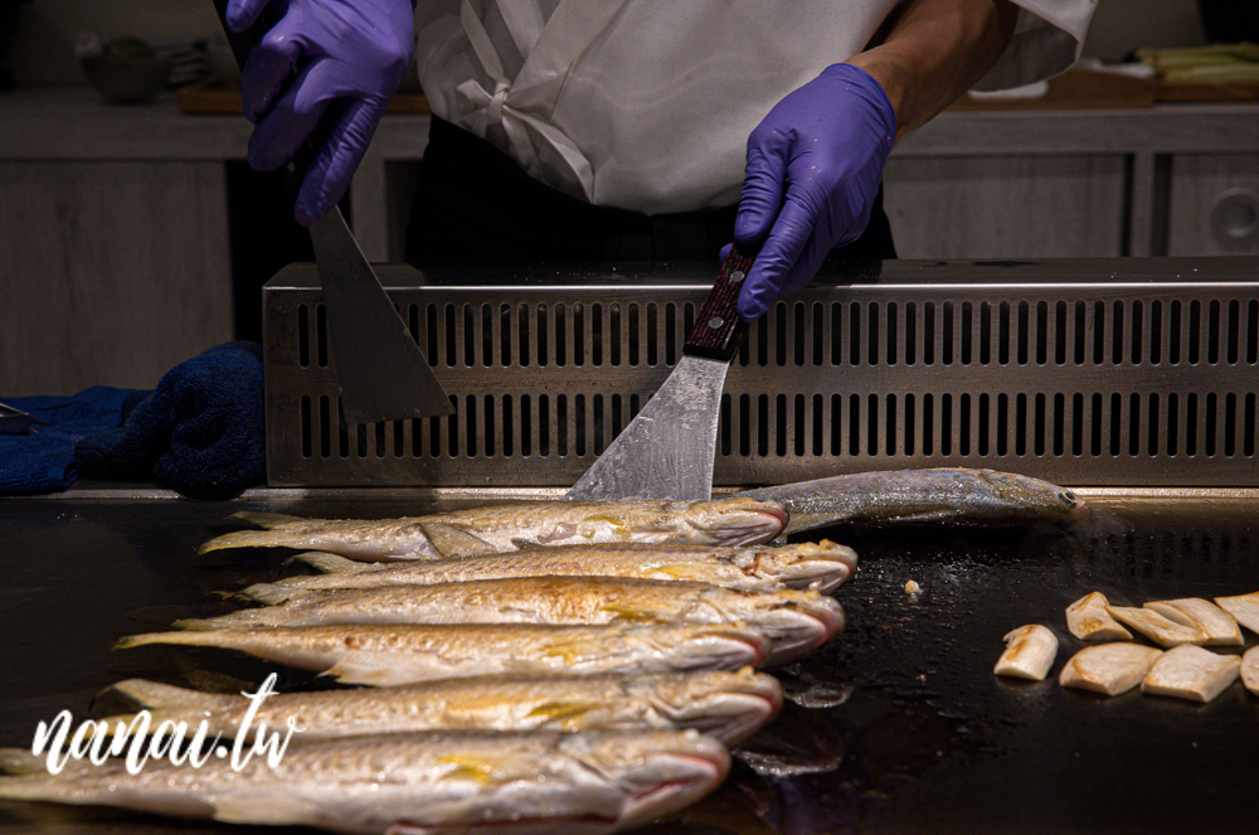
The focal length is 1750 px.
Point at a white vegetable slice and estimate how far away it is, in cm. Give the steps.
Pixel: (1108, 668)
Edge pixels: (1058, 678), (1161, 654)
Size in pixels = √((1161 − 1058)² + (678 − 654)²) = 106 px
Real size ≈ 6.0 cm
Distance from the camera = focal length × real size ÷ size in pixels = 1750 × 6.0 ÷ 106 = 99.1 cm
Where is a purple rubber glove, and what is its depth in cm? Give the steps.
Pixel: (812, 180)
Edge pixels: (747, 319), (863, 69)
Size in pixels = √((863 − 747)² + (319 − 69)²) = 276 px
Real size ≈ 19.3 cm
Distance from the camera = focal length × real size ÷ size in pixels = 1750 × 19.3 ÷ 276 = 122.4 cm
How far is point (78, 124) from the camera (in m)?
2.136
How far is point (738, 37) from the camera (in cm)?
134.2
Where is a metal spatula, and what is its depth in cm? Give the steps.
Pixel: (677, 409)
Edge pixels: (632, 498), (753, 253)
Size in pixels = √((753 − 632)² + (498 − 253)²) = 273 px
Real size ≈ 18.4 cm
Distance from the camera = focal length × real size ÷ size in pixels = 1750 × 18.4 ÷ 273 = 117.9 cm
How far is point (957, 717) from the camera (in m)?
0.956
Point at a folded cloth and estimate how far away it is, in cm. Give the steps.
Pixel: (190, 428)
Edge pixels: (84, 476), (261, 391)
Size in pixels = √((261 − 84)² + (476 − 391)²) = 196 px
Real size ≈ 14.1 cm
Distance from the camera = focal length × real size ÷ size in pixels = 1750 × 14.1 ÷ 196 = 125.9 cm
